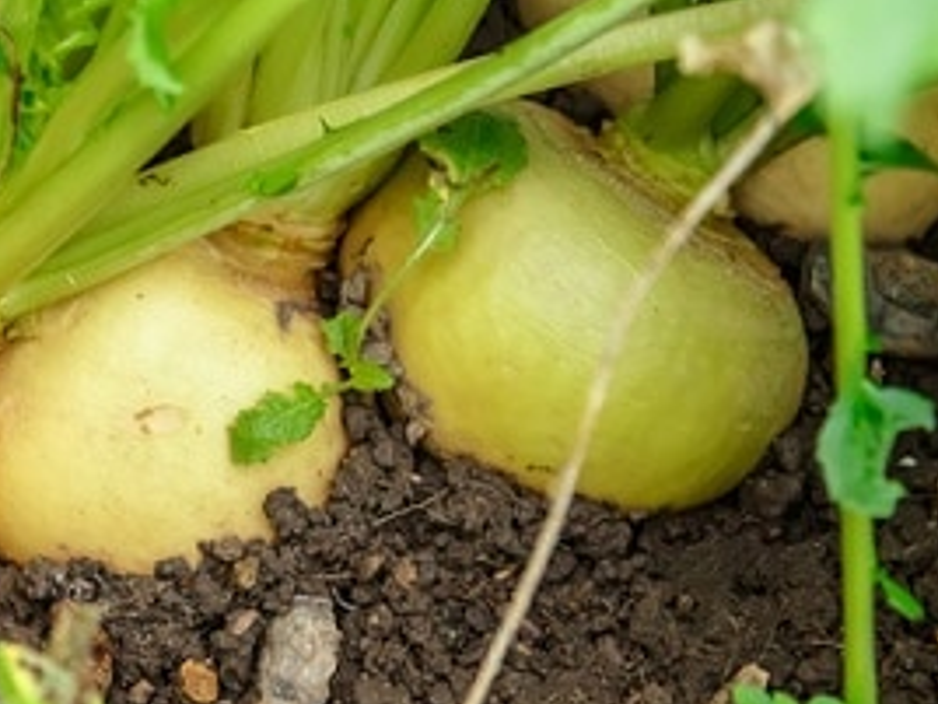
the green-topped turnip at (x=561, y=313) max extent (cm)	9.0
depth at the green-topped turnip at (x=561, y=313) (cm)	75.6
